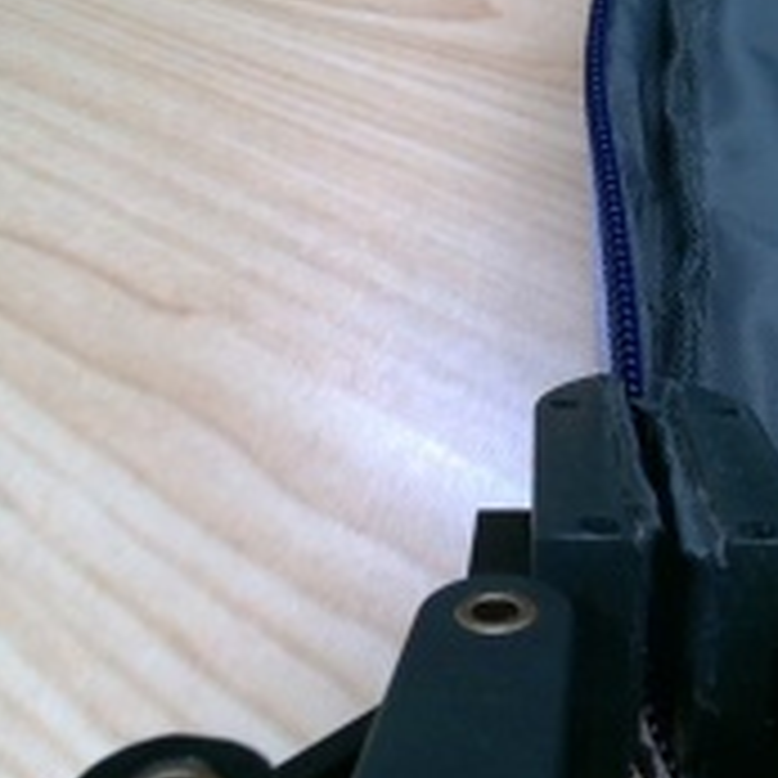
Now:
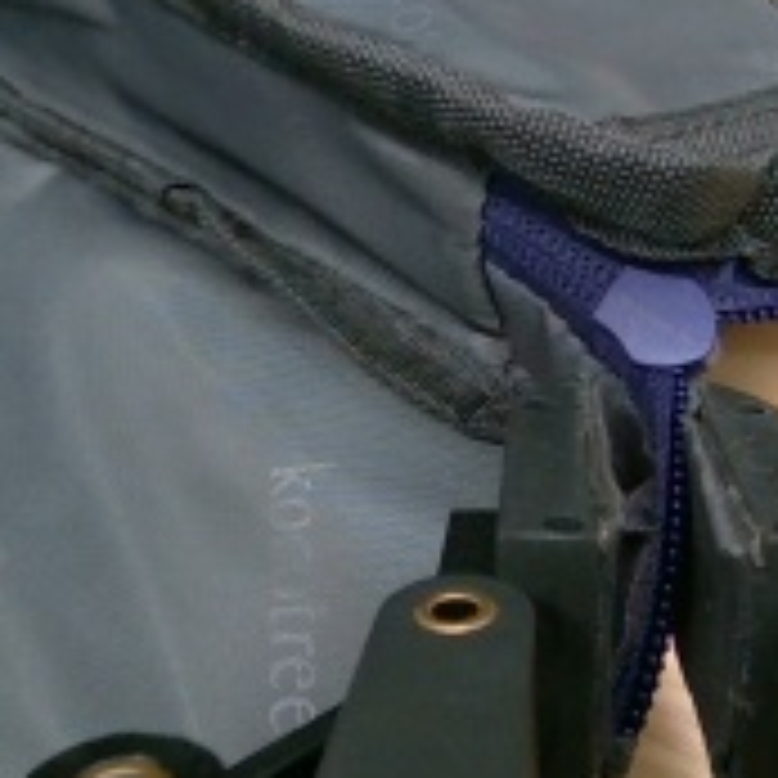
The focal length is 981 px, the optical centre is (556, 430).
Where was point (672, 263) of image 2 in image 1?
out of view
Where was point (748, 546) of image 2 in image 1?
on the gripper
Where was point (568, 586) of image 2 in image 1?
on the gripper
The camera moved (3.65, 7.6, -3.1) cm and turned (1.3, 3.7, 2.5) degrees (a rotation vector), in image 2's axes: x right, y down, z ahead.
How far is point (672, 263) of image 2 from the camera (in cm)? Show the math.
Match in image 1: out of view, so can't triangulate
Depth by eye ≈ 11.0 cm
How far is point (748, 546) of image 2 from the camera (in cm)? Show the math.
Match in image 1: it moves with the camera, so can't triangulate
Depth by eye ≈ 7.4 cm
